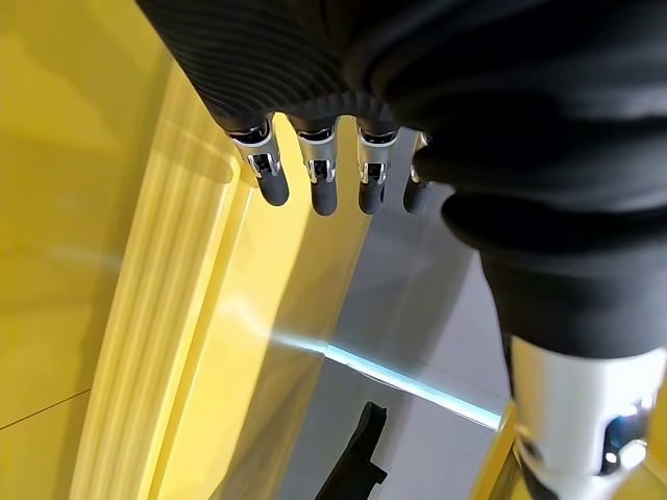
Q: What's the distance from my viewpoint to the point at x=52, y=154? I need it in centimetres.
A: 28.8 centimetres
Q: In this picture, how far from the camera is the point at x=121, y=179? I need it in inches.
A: 14.1 inches
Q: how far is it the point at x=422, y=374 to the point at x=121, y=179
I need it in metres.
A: 0.656 metres
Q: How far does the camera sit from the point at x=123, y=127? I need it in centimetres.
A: 34.2 centimetres
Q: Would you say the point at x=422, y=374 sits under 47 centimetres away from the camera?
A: No
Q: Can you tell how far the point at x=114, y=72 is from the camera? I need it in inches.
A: 12.4 inches
